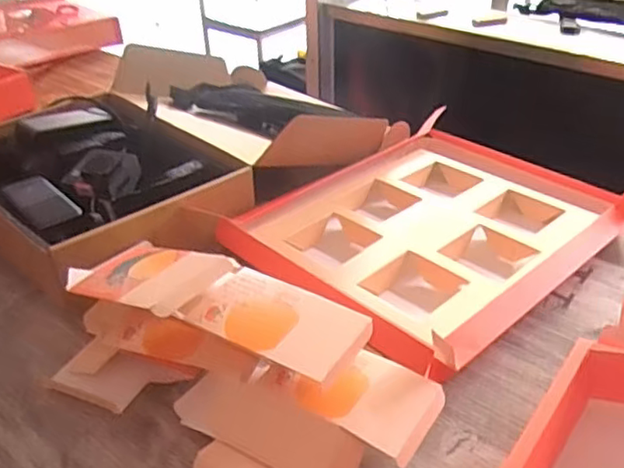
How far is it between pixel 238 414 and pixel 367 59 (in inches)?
84.88

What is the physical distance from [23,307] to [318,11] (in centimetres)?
102.5

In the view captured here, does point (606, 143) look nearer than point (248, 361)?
No

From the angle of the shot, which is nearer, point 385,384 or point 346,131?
point 385,384

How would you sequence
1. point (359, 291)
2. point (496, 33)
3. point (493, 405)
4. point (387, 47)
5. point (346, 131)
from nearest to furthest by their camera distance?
point (493, 405)
point (359, 291)
point (346, 131)
point (496, 33)
point (387, 47)

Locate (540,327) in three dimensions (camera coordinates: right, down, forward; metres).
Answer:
(0.235, 0.096, 0.624)

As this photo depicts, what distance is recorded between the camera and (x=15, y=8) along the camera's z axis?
1.399m

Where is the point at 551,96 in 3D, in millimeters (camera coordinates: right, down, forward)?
(499, -286, 1262)

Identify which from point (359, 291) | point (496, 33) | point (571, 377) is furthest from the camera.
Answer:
point (496, 33)

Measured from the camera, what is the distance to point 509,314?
24.12 inches

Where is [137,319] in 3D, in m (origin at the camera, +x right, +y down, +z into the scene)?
(-0.158, 0.078, 0.574)

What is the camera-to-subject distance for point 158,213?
70.2 cm

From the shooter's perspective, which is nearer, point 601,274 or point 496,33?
point 601,274

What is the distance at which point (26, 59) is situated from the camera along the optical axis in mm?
1392

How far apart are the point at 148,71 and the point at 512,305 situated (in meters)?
0.692

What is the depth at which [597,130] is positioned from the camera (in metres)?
1.141

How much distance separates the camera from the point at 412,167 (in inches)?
35.17

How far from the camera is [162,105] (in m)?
0.976

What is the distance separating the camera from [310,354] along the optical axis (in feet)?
1.590

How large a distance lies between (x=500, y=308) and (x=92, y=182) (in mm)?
526

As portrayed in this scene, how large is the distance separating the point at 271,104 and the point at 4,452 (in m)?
0.644

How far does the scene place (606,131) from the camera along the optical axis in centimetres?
112.4

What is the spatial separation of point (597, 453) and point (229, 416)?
1.011ft
